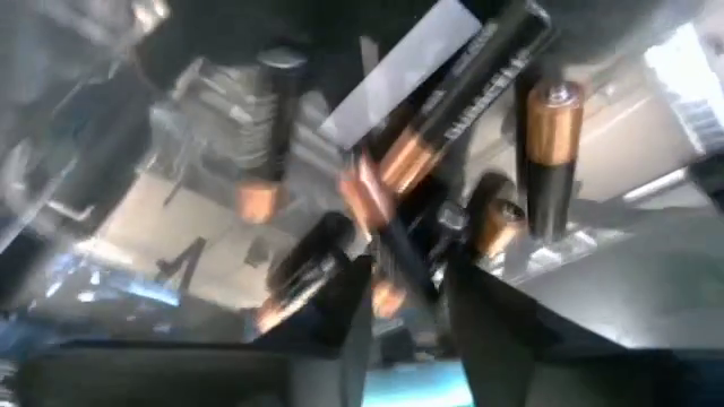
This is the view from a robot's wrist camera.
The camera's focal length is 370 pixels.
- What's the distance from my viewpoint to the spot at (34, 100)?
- Approx. 87 millimetres
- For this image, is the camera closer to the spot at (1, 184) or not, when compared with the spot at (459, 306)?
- Nope
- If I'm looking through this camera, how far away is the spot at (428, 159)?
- Approx. 84 millimetres
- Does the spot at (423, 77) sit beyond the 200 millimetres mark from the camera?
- Nope
